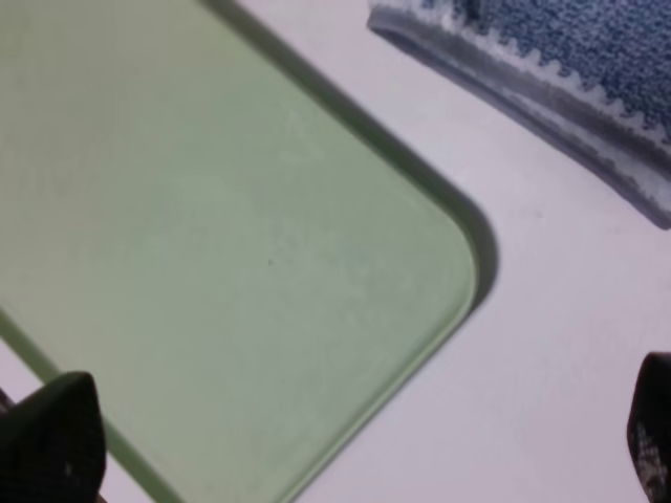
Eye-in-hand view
the green tray at pixel (211, 241) observed depth:
13.2 inches
range to the point at (61, 45):
13.5 inches
the green tray at pixel (211, 241) ↔ the point at (278, 430) distance:
4.4 inches
depth at the point at (21, 96):
14.4 inches
the point at (502, 308) z distance from camera:
11.0 inches
the point at (91, 342) range from camera:
15.8 inches
the point at (278, 430) distance to camera:
13.9 inches
